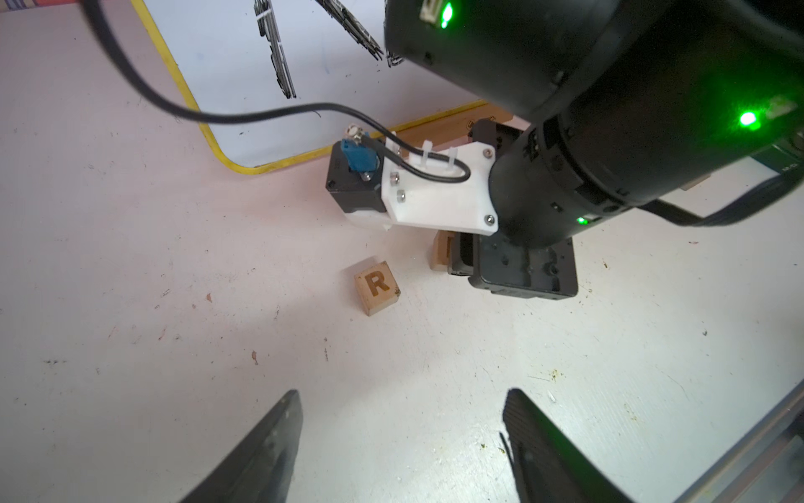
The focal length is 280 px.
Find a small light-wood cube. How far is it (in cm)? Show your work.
Location: (375, 283)
Edge pixels: (359, 296), (394, 279)
Size in pixels = sqrt((394 - 359)**2 + (296 - 279)**2) = 39 px
Physical size ~ 3.1 cm
Distance from the camera = focal length * physical size / size in pixels = 280 * 3.1 / 39 = 22.3 cm
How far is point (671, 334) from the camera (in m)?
0.279
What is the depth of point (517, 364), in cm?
24.9
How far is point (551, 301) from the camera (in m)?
0.276
